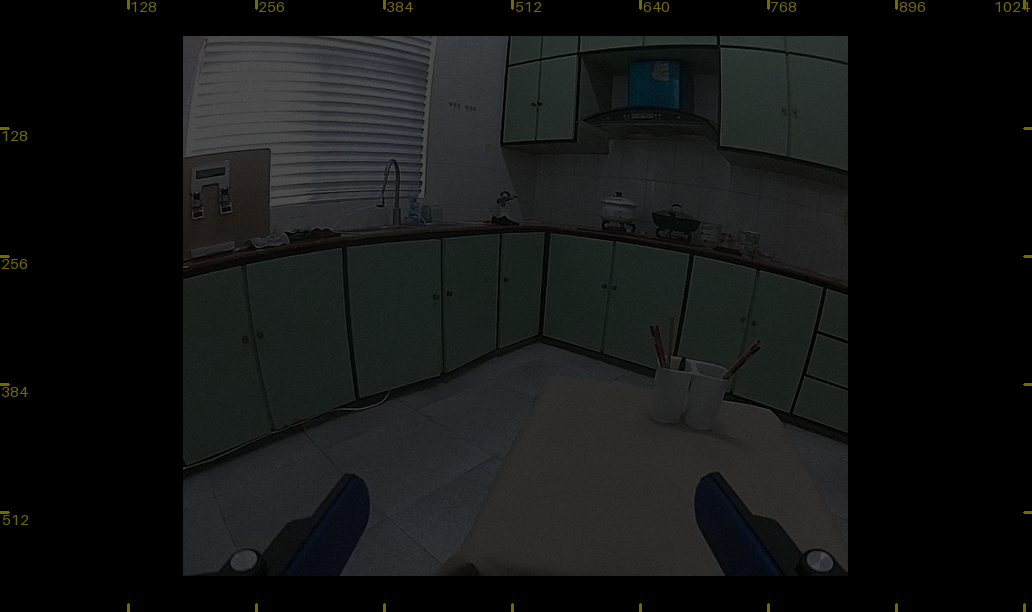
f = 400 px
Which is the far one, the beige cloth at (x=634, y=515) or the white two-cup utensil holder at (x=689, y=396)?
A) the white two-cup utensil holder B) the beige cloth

A

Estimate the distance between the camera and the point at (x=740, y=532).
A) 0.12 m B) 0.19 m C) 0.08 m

C

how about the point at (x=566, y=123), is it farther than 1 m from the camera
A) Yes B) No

A

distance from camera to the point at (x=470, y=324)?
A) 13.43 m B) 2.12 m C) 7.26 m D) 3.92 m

B

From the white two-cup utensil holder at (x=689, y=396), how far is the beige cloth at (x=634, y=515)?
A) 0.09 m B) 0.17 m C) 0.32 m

C

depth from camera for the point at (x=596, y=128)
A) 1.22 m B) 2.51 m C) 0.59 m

B

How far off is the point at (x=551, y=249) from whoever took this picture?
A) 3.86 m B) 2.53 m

B

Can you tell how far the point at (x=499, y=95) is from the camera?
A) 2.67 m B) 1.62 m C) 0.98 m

A

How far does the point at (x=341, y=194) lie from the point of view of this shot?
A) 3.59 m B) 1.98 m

B

